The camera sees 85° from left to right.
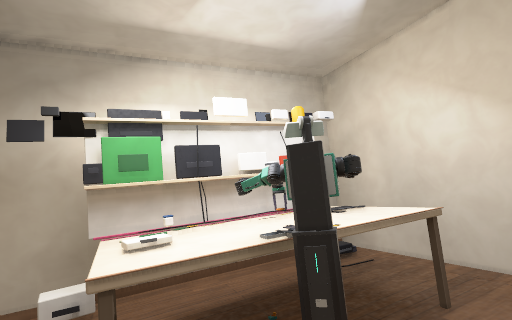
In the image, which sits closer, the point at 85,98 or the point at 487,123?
the point at 487,123

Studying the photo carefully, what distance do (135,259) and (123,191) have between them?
1.399 m

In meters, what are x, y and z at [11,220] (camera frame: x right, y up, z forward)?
(-2.524, -0.625, 2.902)

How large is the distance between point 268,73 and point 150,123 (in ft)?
7.852

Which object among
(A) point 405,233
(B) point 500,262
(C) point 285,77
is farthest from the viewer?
(C) point 285,77

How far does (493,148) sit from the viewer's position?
2.838 m

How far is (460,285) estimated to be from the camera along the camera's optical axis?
8.609 feet

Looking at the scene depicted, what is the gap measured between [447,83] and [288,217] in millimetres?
2397

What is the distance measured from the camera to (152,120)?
9.202 ft

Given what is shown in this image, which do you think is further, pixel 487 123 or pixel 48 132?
pixel 48 132

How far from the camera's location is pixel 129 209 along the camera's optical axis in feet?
8.886

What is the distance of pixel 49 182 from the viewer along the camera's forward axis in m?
3.089

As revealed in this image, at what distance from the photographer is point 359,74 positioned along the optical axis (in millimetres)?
4307

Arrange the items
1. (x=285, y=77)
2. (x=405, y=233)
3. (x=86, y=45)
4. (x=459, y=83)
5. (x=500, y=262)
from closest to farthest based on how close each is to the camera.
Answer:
(x=500, y=262)
(x=459, y=83)
(x=86, y=45)
(x=405, y=233)
(x=285, y=77)

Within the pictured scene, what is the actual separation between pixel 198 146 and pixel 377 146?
262.0 centimetres

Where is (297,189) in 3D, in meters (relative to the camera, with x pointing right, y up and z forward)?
(0.189, -0.134, 1.278)

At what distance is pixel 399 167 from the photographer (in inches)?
148.66

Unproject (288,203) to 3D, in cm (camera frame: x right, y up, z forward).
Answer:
(40.7, -54.5, 352.0)

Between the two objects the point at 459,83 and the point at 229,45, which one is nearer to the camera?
the point at 459,83

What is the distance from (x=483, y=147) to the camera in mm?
2914

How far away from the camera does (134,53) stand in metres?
3.594

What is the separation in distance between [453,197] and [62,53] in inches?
189.97

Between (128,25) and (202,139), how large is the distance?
1.440 metres
